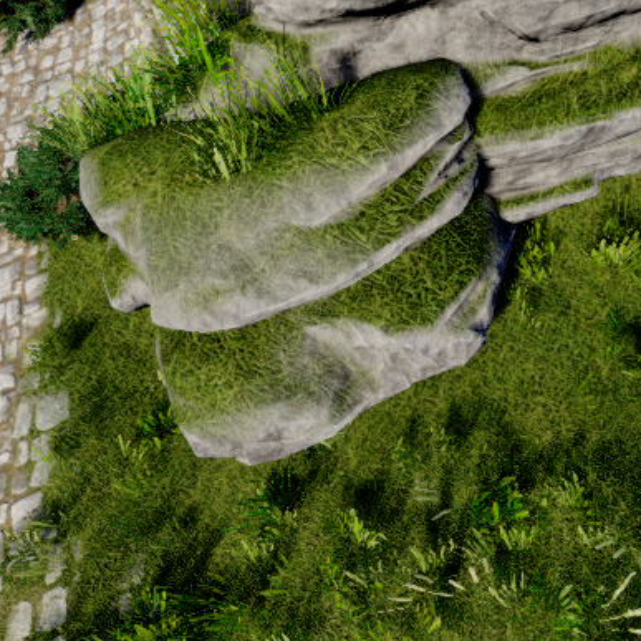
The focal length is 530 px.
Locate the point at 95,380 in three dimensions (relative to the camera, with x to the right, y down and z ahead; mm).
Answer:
(-2538, 619, 6764)

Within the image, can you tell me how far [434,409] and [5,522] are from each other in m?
4.56

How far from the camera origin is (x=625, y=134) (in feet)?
14.6

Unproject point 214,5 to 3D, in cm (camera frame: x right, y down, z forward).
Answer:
(-96, -291, 472)

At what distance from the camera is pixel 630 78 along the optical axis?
4266mm

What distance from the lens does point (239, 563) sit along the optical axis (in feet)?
18.9

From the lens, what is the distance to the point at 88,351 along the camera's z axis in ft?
22.6

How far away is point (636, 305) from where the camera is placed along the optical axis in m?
5.40

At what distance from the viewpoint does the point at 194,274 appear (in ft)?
13.9

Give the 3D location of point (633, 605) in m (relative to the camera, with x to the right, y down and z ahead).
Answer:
(2.65, 2.36, 4.46)

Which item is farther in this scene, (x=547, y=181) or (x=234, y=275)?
(x=547, y=181)

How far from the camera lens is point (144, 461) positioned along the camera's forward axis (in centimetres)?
637

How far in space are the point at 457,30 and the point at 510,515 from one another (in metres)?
4.46

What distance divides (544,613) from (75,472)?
190 inches

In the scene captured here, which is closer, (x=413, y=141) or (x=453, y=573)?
(x=413, y=141)

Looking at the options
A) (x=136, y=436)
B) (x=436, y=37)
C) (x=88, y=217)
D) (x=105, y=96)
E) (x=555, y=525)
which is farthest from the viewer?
(x=88, y=217)

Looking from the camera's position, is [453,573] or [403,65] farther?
[453,573]

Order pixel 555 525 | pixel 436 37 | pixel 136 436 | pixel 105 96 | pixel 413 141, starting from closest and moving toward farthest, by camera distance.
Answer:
pixel 413 141
pixel 436 37
pixel 555 525
pixel 105 96
pixel 136 436

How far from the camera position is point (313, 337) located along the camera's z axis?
470 centimetres

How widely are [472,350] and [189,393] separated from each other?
2.45 meters

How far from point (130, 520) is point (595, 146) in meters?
5.86

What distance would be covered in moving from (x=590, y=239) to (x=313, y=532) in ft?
13.9

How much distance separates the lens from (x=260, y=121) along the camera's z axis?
4.27 metres
